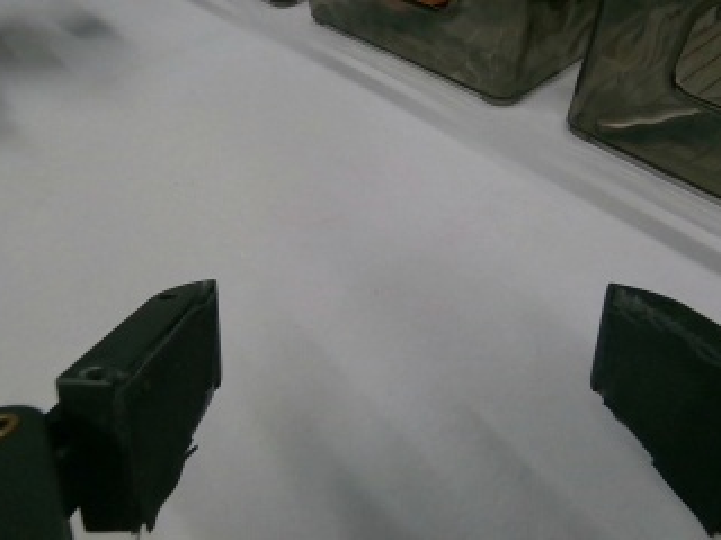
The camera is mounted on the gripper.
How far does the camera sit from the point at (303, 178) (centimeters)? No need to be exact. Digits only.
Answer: 20
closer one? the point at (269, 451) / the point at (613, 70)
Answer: point at (269, 451)
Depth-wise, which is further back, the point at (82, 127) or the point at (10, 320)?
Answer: point at (82, 127)
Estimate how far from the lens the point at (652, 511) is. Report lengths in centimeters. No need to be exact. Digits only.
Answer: 11
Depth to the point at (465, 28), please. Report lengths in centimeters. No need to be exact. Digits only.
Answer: 21
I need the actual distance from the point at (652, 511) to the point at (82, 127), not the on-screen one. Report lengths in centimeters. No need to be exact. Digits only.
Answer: 27
